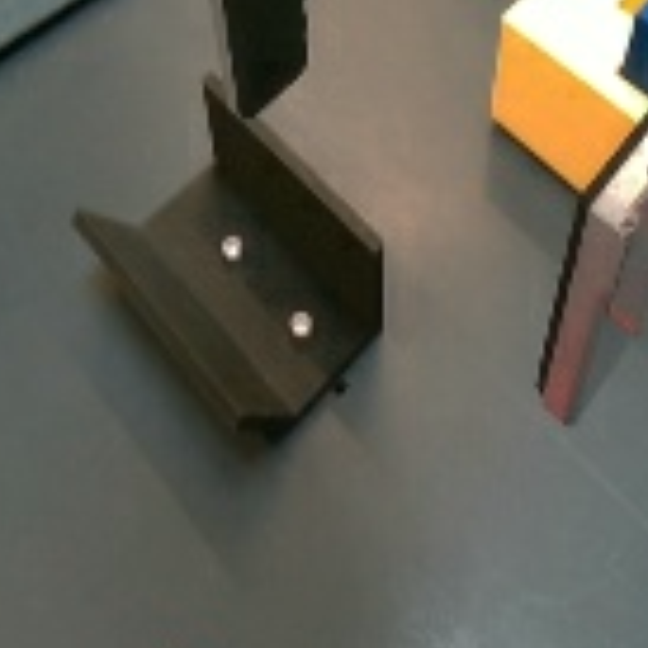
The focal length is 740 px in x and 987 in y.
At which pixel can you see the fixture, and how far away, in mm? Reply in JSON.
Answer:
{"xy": [238, 290], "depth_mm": 367}

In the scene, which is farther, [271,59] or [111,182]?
[111,182]

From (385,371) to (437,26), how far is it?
19.7cm

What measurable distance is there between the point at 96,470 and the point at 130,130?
165 millimetres

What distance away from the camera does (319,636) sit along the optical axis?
29.4 cm

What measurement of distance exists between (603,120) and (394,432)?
0.507 feet

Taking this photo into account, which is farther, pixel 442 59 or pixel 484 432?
pixel 442 59

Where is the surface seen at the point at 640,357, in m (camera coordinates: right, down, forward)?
(0.153, 0.012, 0.346)

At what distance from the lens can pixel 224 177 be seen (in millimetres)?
401

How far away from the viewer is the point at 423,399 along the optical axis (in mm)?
341

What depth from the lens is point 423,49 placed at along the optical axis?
45.3cm

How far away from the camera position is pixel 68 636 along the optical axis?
0.982ft

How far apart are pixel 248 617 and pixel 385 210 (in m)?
0.18

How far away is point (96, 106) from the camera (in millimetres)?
441

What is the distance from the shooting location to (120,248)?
1.142 ft

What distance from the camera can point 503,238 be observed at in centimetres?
38.3

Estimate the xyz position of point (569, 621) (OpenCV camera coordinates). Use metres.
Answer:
(0.100, 0.091, 0.291)

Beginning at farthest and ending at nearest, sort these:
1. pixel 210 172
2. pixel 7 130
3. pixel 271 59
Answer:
pixel 7 130 > pixel 210 172 > pixel 271 59
